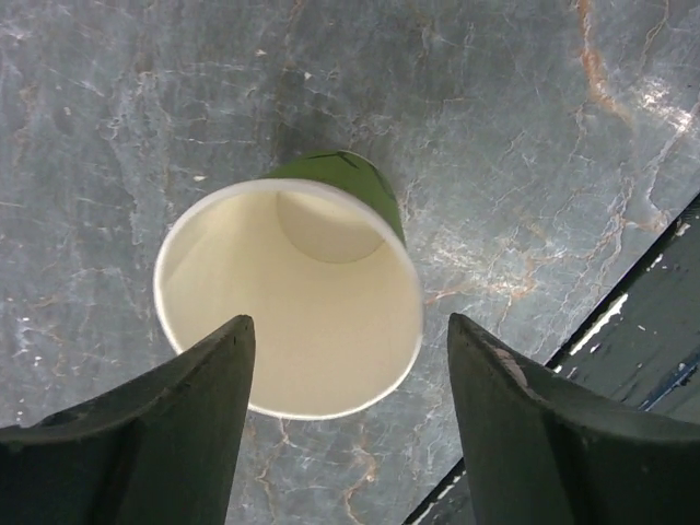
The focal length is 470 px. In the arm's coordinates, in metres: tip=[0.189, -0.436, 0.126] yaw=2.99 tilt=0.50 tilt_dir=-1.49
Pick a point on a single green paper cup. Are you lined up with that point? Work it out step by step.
Single green paper cup: at (289, 295)
Where the gripper would land: (377, 217)
Offset right in the picture ≈ -0.037 m
Offset up in the picture ≈ -0.025 m
Picture right, in the arm's axes = (cos(yaw), sin(yaw)) = (cos(2.99), sin(2.99)) = (-0.989, 0.151)
Picture up, in the arm's axes = (-sin(yaw), cos(yaw)) = (-0.151, -0.989)
Move = offset right × picture right + offset up × picture up = -0.037 × (-0.989, 0.151) + (-0.025) × (-0.151, -0.989) = (0.040, 0.019) m
New position = tip + move = (0.189, -0.436) + (0.040, 0.019) = (0.229, -0.417) m
Distance to move = √(0.040² + 0.019²) = 0.044 m
Lined up (within 0.02 m)? 0.044 ≥ 0.02, so no
